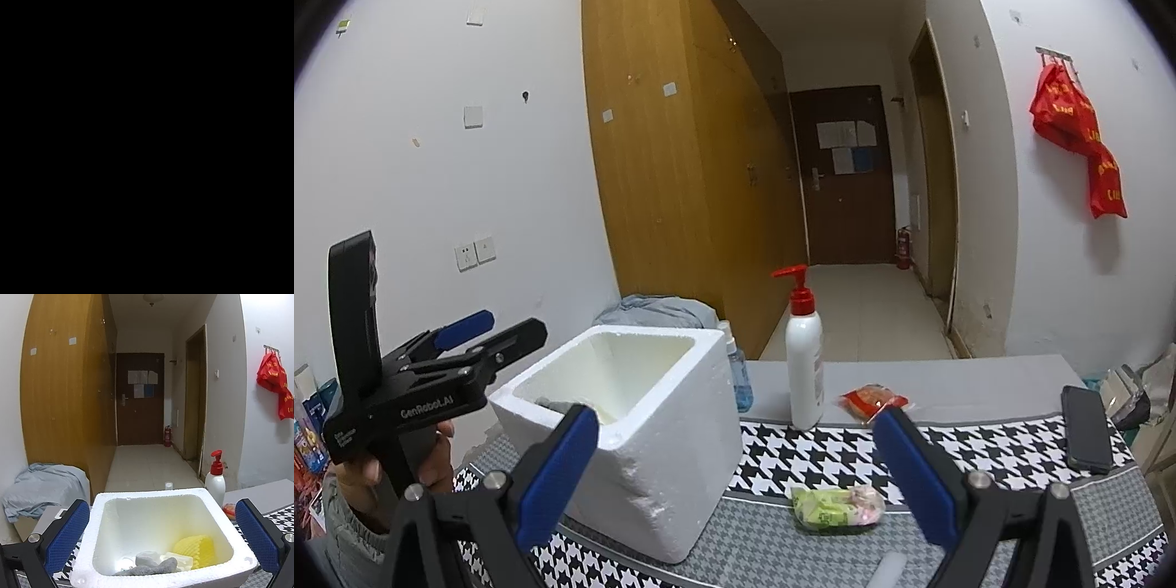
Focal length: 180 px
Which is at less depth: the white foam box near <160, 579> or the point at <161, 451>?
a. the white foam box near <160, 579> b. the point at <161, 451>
a.
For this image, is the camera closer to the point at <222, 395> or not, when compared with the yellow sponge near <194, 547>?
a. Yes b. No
b.
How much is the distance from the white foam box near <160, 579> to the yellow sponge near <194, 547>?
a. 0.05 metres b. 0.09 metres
b.
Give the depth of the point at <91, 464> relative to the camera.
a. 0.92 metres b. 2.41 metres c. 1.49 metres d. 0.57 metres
c.
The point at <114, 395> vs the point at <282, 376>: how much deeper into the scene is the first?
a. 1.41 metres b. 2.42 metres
b.
